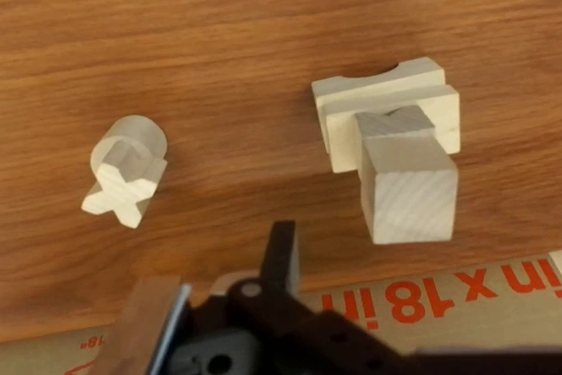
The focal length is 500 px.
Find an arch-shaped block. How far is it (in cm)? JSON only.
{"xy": [385, 86], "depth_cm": 22.7}
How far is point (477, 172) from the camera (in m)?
0.29
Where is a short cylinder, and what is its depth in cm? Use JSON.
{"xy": [142, 133], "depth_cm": 23.8}
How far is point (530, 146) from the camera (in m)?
0.28
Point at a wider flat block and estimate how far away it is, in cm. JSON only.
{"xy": [342, 143], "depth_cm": 22.1}
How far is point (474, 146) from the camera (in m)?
0.28
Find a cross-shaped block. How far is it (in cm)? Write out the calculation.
Position in the image: (118, 191)
Edge pixels: (111, 210), (138, 153)
Size in the image = √((138 - 111)² + (210 - 153)²) = 63 px
Physical size ≈ 2.8 cm
Depth = focal length · physical size / size in the image = 500 · 2.8 / 63 = 22.2 cm
